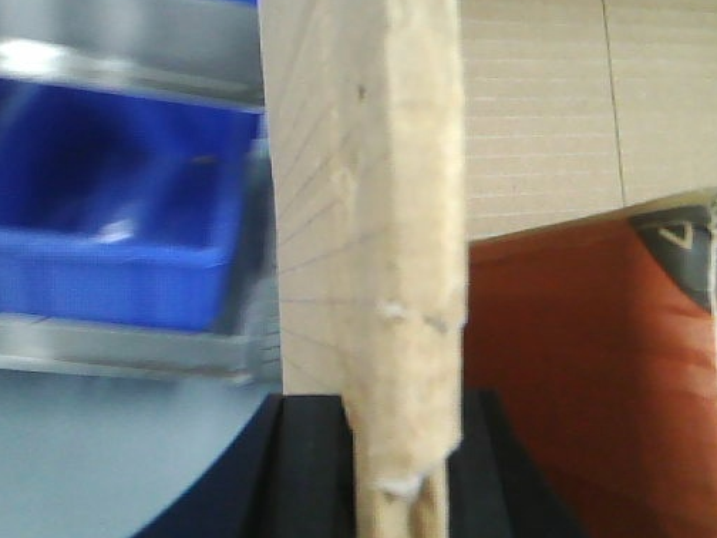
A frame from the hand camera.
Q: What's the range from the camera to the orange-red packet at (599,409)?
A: Approximately 7.0 in
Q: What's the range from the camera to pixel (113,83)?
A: Approximately 24.7 in
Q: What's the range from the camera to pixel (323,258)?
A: Approximately 5.1 in
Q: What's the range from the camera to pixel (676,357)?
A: Approximately 5.8 in
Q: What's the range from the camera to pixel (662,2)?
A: Approximately 12.8 in
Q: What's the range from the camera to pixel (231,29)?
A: Approximately 22.7 in
